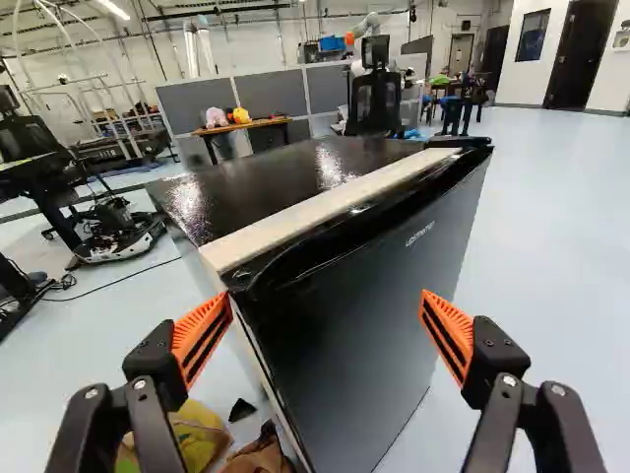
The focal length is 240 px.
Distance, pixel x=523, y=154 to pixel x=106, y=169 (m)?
roughly 6.63 meters

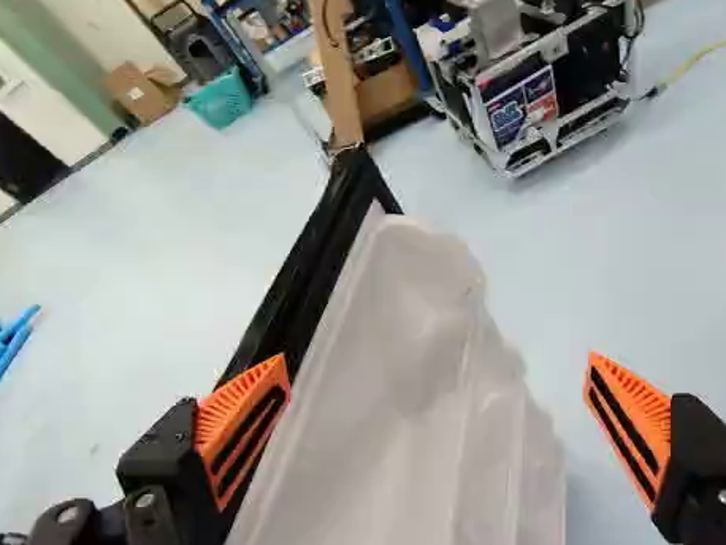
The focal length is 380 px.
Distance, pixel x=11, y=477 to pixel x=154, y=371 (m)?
roughly 0.76 meters

